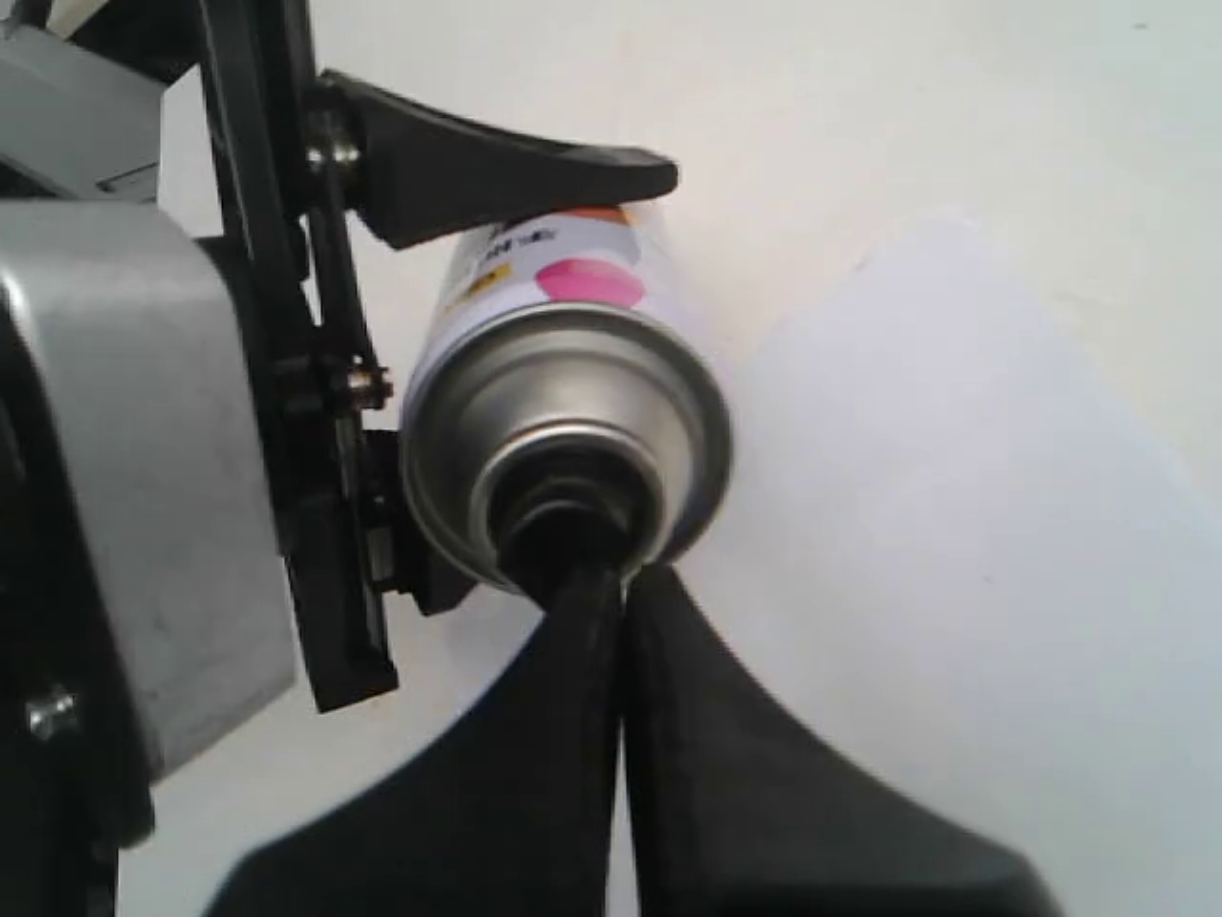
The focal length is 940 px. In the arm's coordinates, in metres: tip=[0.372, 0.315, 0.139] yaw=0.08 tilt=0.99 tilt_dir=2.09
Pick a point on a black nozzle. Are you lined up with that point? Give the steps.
Black nozzle: at (556, 512)
Going straight down, the gripper lands at: (940, 811)
Error right in the picture ~ -0.008 m
Error up in the picture ~ 0.025 m
Picture right, in the arm's axes = (cos(yaw), sin(yaw)) = (cos(0.08), sin(0.08)) = (0.997, 0.080)
Picture up, in the arm's axes = (-sin(yaw), cos(yaw)) = (-0.080, 0.997)
Move = error right * picture right + error up * picture up = -0.008 * (0.997, 0.080) + 0.025 * (-0.080, 0.997) = (-0.010, 0.024) m
New position = tip + move = (0.372, 0.315) + (-0.010, 0.024) = (0.362, 0.339) m
Length of the move = sqrt((-0.010)**2 + 0.024**2) = 0.026 m
Lined up (within 0.02 m)? 0.026 >= 0.02, so no
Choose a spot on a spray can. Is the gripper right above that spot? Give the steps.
Spray can: at (575, 430)
Going straight down, the gripper lands at: (940, 811)
Error right in the picture ~ -0.006 m
Error up in the picture ~ 0.038 m
Picture right, in the arm's axes = (cos(yaw), sin(yaw)) = (cos(0.08), sin(0.08)) = (0.997, 0.080)
Picture up, in the arm's axes = (-sin(yaw), cos(yaw)) = (-0.080, 0.997)
Move = error right * picture right + error up * picture up = -0.006 * (0.997, 0.080) + 0.038 * (-0.080, 0.997) = (-0.009, 0.037) m
New position = tip + move = (0.372, 0.315) + (-0.009, 0.037) = (0.363, 0.352) m
Length of the move = sqrt((-0.009)**2 + 0.037**2) = 0.038 m
Lined up (within 0.02 m)? 0.038 >= 0.02, so no
